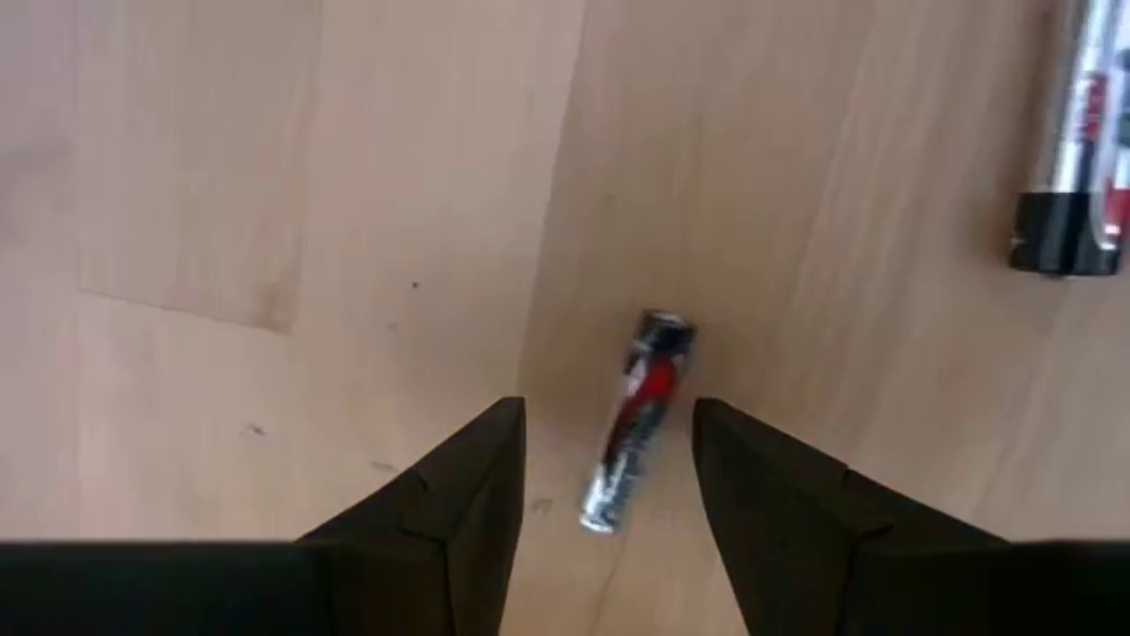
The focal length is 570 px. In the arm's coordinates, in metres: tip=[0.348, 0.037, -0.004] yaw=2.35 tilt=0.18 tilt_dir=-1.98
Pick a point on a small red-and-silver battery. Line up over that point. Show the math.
Small red-and-silver battery: pixel (638, 398)
Spot straight below the gripper: (622, 419)
Gap right in the picture ≈ 0.003 m
Gap up in the picture ≈ 0.004 m
Picture right, in the arm's axes = (cos(yaw), sin(yaw)) = (cos(2.35), sin(2.35)) = (-0.703, 0.711)
Picture up, in the arm's axes = (-sin(yaw), cos(yaw)) = (-0.711, -0.703)
Move = gap right · picture right + gap up · picture up = 0.003 · (-0.703, 0.711) + 0.004 · (-0.711, -0.703) = (-0.005, -0.001) m
Target = tip + move = (0.348, 0.037) + (-0.005, -0.001) = (0.343, 0.036) m
Distance to move = √((-0.005)² + (-0.001)²) = 0.005 m
Lined up before moving (within 0.02 m)? 0.005 < 0.02, so yes
